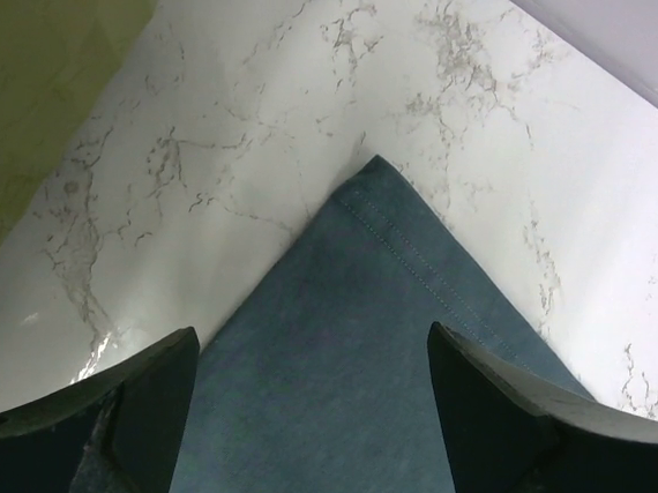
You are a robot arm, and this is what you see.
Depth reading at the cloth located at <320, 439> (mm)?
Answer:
~176 millimeters
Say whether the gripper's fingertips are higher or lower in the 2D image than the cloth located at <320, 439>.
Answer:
higher
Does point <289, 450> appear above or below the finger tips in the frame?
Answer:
below
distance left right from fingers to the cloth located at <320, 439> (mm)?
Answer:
4 millimeters to the right
